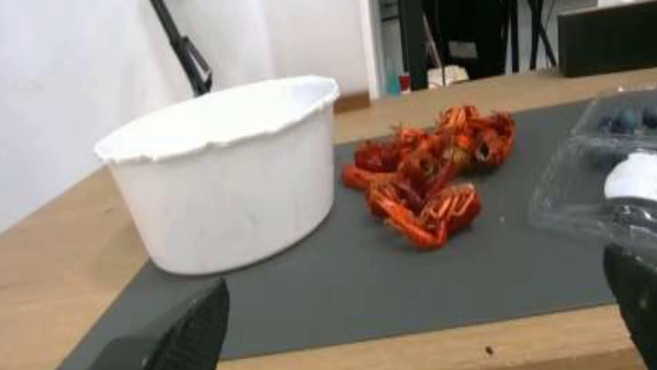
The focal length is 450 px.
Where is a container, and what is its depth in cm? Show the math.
Position in the image: (225, 178)
Opposite edges: (130, 210), (332, 145)
Span in the image = sqrt((332 - 130)**2 + (210 - 145)**2) = 212 px
Physical span ~ 18.0 cm
Depth = focal length * physical span / span in the image = 450 * 18.0 / 212 = 38.2 cm
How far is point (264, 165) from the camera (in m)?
0.360
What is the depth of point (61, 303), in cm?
39.7
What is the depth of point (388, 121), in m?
0.718
